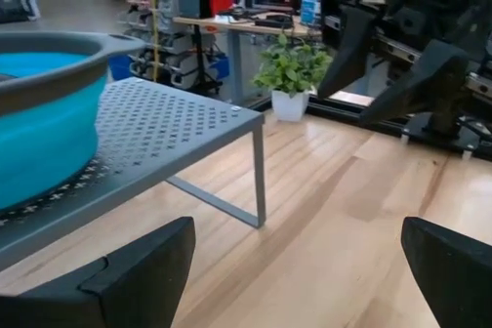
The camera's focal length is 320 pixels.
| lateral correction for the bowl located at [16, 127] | left |
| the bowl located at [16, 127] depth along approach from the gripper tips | 5.8 cm |
